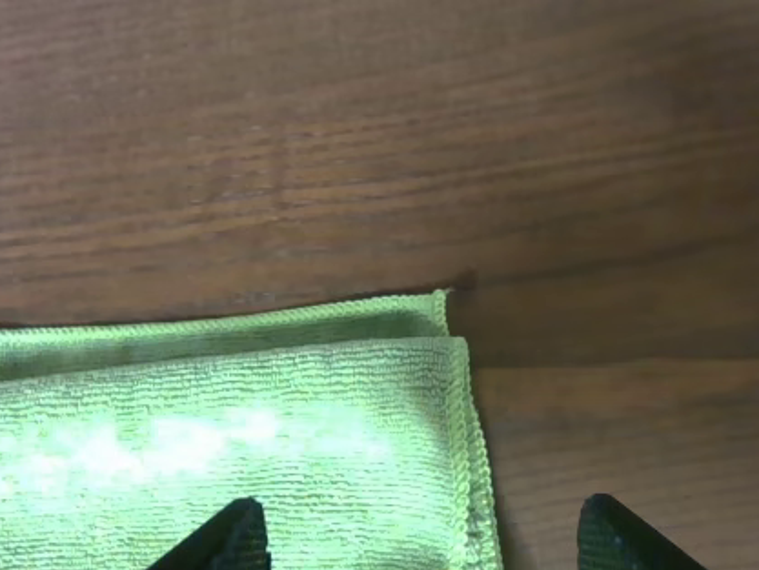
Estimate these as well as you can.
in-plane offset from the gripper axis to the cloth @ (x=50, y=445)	left: 11 cm; down: 3 cm
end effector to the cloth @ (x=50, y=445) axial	7 cm
